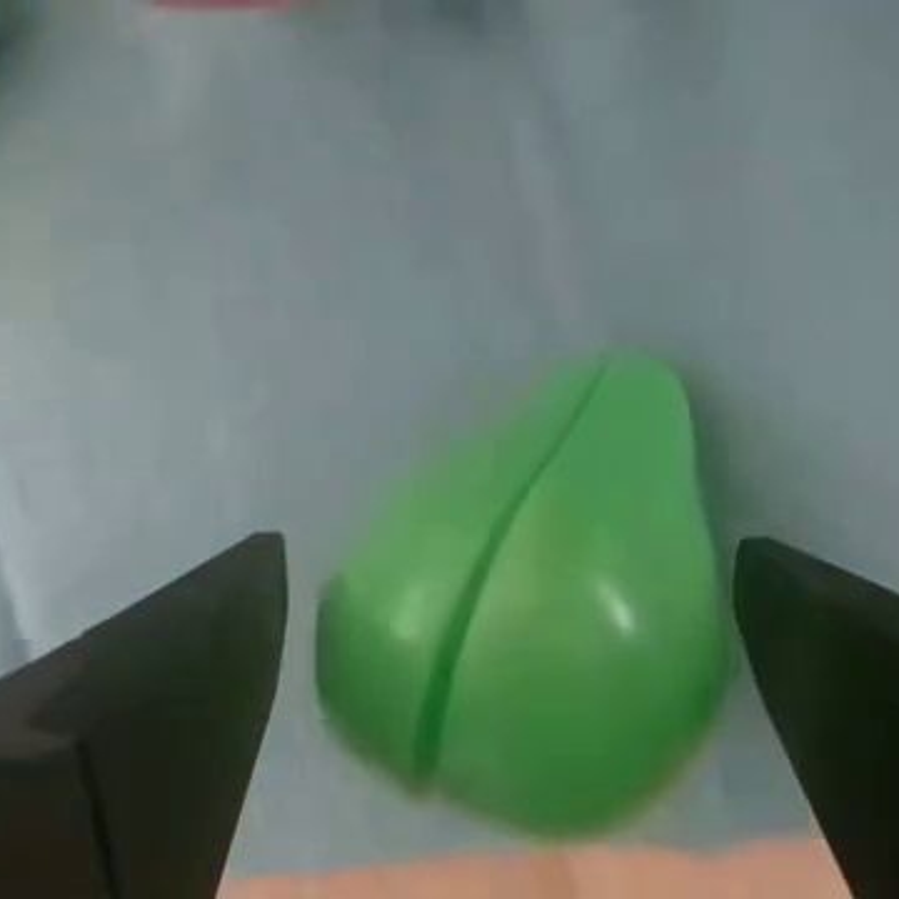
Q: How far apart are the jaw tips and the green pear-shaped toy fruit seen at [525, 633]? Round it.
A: About 2 centimetres straight-line.
